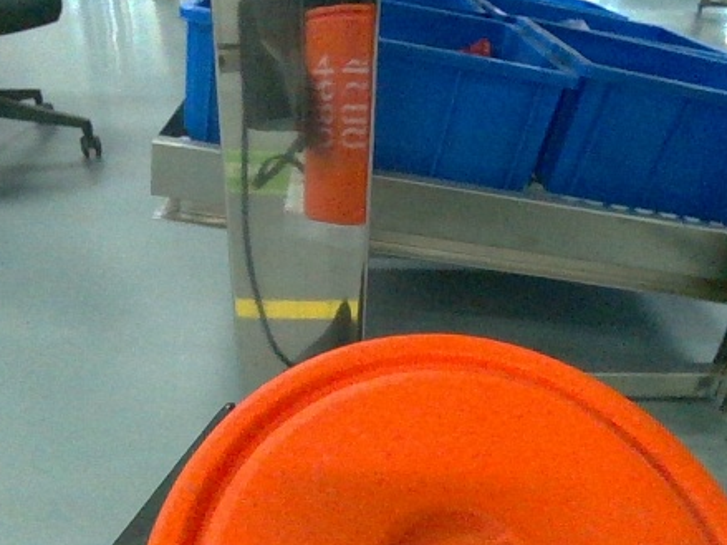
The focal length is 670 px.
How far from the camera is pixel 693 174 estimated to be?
2.956ft

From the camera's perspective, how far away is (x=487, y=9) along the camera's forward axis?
4.094 ft

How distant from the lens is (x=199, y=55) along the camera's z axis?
2.622 feet

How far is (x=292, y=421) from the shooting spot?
0.246 feet

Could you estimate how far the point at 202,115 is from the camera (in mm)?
828

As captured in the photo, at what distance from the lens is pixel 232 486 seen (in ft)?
0.24

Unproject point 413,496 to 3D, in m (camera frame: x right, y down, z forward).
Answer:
(0.006, 0.026, 0.076)

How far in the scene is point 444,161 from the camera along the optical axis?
33.91 inches

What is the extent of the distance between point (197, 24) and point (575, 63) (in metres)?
0.46

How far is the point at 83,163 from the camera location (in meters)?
1.71

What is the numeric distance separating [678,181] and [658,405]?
0.33 metres

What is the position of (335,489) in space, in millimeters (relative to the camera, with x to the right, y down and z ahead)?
(-3, 25, 76)

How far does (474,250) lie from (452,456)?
81.6cm

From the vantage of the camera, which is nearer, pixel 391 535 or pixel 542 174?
pixel 391 535

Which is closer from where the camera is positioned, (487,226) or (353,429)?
(353,429)

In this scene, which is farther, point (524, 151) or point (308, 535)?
point (524, 151)

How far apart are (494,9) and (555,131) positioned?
468 mm

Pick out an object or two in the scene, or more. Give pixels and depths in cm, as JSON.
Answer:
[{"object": "orange disc", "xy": [469, 534], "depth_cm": 7.6}]
